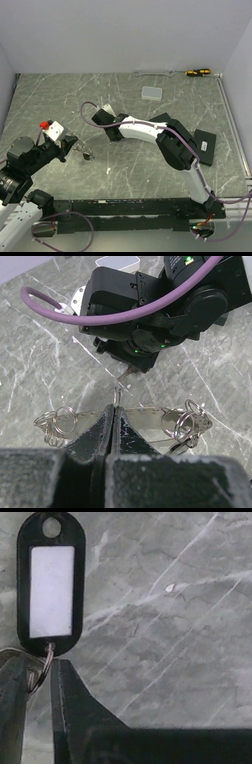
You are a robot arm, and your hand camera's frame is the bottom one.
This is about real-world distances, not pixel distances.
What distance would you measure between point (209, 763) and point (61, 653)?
123 mm

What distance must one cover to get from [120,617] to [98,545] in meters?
0.027

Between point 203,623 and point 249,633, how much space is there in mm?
21

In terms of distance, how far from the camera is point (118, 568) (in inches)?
6.13

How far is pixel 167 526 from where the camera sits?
157 mm

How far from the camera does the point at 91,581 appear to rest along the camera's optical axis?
15.4 cm

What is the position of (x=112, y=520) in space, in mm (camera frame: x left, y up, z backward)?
(5, 38, -149)

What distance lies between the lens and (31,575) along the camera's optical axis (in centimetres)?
14.0

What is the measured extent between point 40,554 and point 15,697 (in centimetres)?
5.0

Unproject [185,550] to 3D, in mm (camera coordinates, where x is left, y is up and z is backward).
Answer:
(-20, 31, -163)

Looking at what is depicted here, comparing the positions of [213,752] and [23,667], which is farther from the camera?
[23,667]

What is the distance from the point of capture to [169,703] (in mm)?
185

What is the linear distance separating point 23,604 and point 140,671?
0.054m

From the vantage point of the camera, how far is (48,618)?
0.147 metres

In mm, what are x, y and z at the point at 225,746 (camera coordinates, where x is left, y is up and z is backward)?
(-7, -8, -35)

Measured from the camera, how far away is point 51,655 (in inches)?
6.02

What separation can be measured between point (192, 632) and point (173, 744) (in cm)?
14.4

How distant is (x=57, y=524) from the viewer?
0.141 meters

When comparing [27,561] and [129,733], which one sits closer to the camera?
[129,733]

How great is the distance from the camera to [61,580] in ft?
0.474
